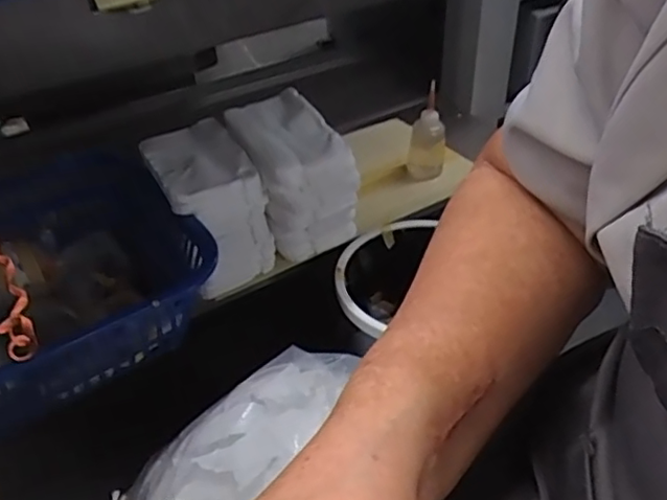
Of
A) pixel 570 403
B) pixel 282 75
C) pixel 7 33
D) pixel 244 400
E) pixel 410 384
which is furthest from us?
pixel 282 75

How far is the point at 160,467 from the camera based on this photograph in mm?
802

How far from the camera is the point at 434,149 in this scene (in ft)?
3.74

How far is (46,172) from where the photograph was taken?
108.4 cm

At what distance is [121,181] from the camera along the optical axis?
0.99 metres

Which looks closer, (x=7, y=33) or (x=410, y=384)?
(x=410, y=384)

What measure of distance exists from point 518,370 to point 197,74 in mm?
1389

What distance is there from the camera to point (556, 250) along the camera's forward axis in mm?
308

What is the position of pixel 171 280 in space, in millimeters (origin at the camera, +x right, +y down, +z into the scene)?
(-219, 42, 846)

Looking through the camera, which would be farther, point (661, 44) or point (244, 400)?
point (244, 400)

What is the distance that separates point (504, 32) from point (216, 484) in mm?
1009

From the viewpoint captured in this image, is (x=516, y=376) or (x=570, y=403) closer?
(x=516, y=376)

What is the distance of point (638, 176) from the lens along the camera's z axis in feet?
0.68

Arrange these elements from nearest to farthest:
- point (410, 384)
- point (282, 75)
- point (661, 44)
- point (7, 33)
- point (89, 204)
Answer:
point (661, 44) < point (410, 384) < point (7, 33) < point (89, 204) < point (282, 75)

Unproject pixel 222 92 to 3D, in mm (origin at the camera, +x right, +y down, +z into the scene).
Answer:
(-301, -425, 1687)

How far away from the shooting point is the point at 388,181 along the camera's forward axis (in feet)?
3.83

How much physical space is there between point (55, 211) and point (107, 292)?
213mm

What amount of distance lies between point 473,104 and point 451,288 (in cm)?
110.6

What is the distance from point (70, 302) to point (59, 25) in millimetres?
401

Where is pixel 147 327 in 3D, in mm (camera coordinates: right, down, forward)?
(-227, 95, 765)

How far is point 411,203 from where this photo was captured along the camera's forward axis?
1.14m

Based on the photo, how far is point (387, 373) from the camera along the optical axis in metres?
0.24

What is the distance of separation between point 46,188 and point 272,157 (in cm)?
41.1
